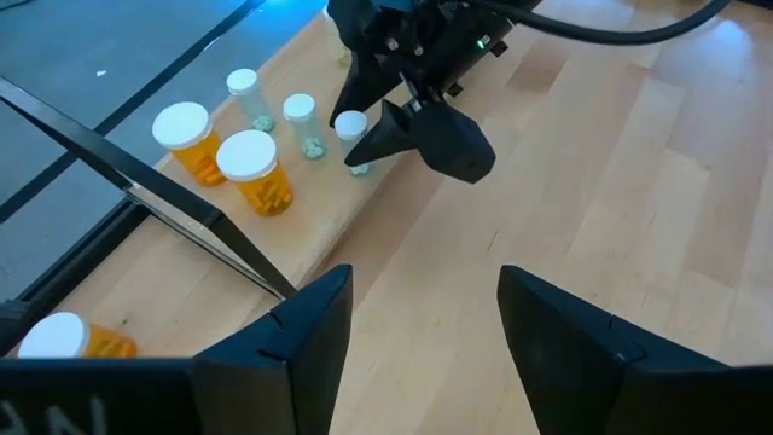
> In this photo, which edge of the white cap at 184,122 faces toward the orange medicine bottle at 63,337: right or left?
left
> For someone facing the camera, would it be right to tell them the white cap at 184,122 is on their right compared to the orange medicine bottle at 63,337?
no
